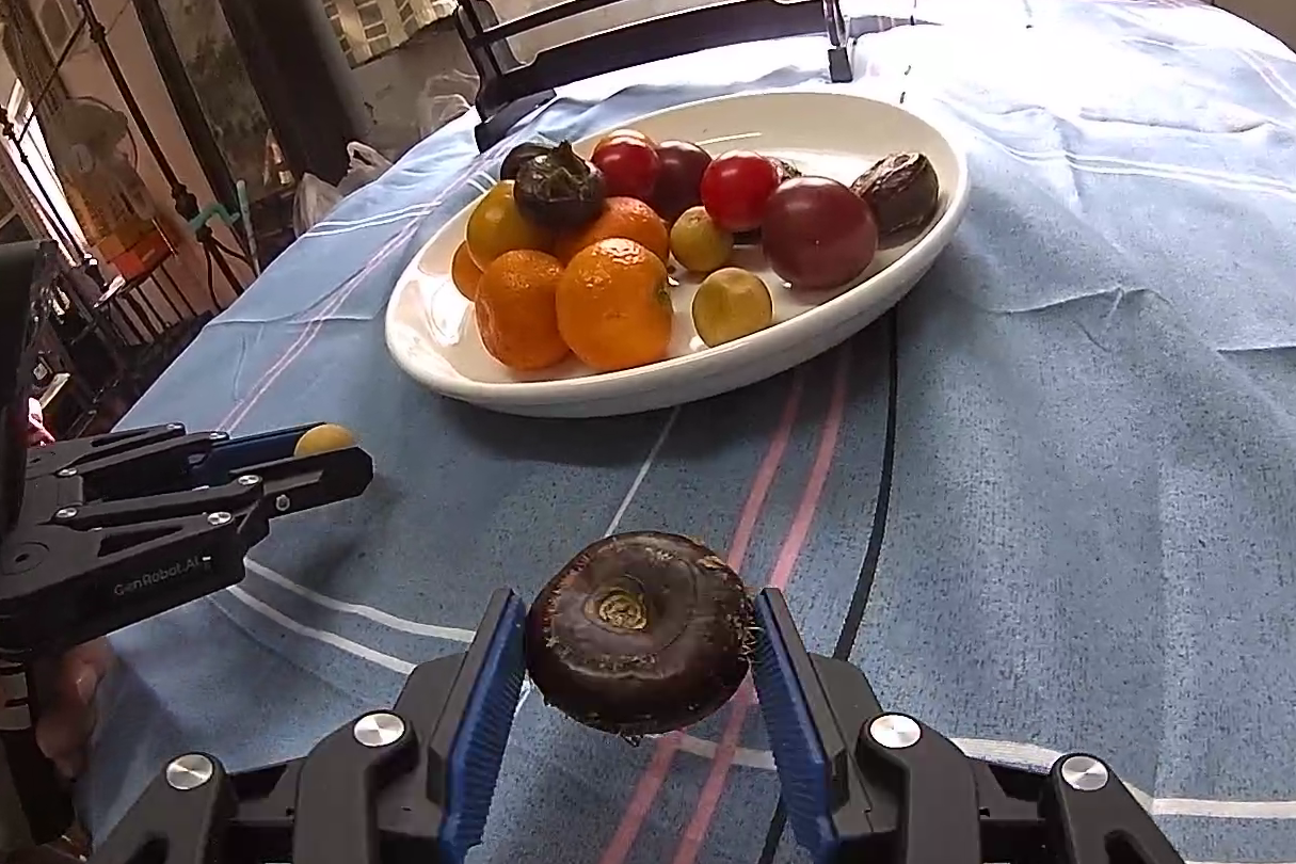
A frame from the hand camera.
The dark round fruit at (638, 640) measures 4.1 centimetres across.
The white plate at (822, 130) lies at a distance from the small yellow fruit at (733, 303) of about 16.6 centimetres.
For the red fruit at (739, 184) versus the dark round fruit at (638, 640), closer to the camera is the dark round fruit.
